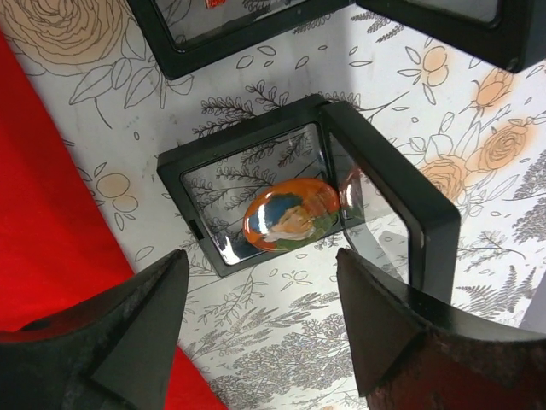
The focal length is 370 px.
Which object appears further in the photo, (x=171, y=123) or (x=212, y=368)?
(x=212, y=368)

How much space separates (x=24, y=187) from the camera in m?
0.13

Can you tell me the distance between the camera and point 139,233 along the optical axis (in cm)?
16.1

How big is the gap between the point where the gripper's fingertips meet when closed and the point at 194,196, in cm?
3.8

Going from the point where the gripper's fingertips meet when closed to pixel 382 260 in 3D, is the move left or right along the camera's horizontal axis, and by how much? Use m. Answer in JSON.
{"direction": "right", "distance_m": 0.046}

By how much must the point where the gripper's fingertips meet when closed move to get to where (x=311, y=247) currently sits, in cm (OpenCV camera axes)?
(2.5, 0.3, 4.9)

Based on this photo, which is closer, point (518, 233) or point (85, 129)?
point (85, 129)

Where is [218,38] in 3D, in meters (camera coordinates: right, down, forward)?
(-0.017, -0.052, 0.115)

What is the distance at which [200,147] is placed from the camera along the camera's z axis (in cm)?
13.7

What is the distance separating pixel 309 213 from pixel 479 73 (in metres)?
0.10

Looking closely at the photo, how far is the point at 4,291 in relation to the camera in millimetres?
157

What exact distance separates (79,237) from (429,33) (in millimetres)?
145

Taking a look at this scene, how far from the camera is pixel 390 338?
0.277 ft

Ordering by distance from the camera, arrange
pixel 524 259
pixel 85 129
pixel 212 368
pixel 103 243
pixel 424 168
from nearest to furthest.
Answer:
1. pixel 85 129
2. pixel 103 243
3. pixel 424 168
4. pixel 212 368
5. pixel 524 259

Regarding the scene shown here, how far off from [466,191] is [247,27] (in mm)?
154

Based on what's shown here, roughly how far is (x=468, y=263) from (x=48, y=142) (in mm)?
254

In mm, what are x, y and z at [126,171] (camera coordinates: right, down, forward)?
(-57, -13, 142)

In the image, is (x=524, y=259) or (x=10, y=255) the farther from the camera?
(x=524, y=259)

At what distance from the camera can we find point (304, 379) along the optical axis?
29.0 centimetres

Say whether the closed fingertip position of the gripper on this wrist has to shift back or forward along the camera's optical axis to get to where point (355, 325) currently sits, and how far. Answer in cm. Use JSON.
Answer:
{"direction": "back", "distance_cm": 3.2}

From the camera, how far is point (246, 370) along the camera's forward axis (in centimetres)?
25.7

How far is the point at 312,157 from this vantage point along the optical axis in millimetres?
163

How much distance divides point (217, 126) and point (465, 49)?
0.295 ft

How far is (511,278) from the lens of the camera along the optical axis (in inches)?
11.07

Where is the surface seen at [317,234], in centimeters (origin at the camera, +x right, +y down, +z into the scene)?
(2.0, 1.3, 16.8)

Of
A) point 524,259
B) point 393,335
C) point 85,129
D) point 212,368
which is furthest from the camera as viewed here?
point 524,259

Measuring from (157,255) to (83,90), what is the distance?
81 millimetres
